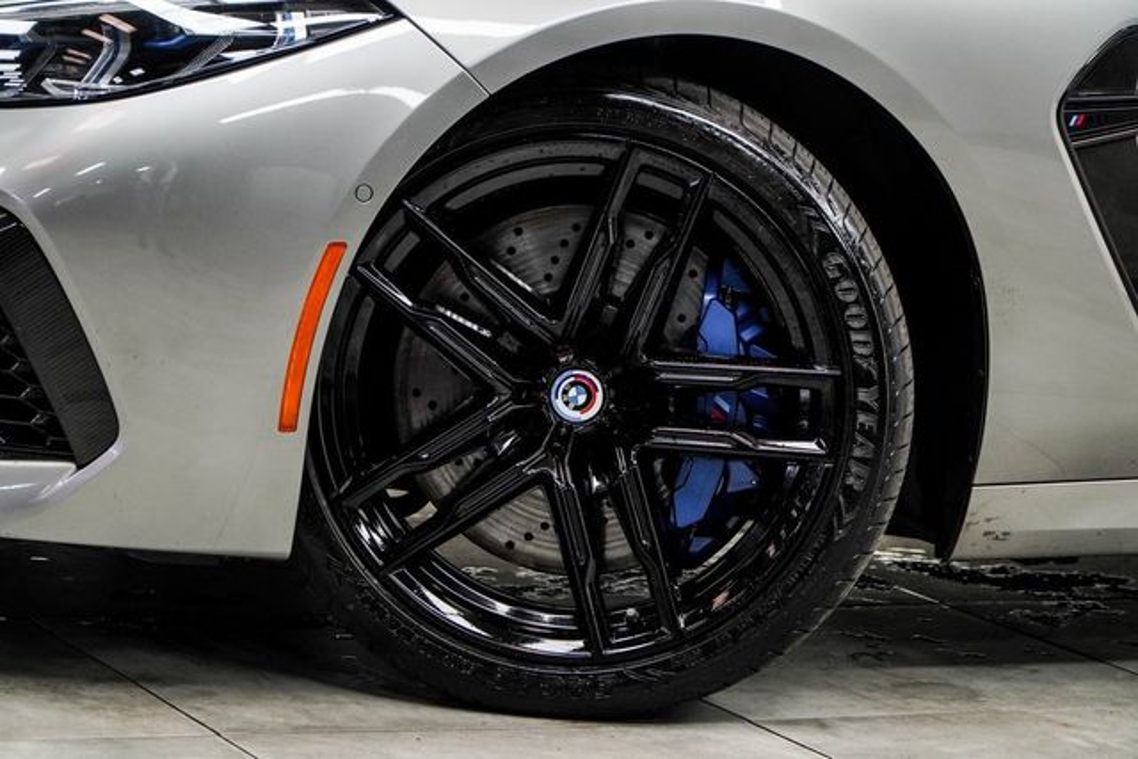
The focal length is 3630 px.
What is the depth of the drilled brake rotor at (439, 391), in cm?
373.5
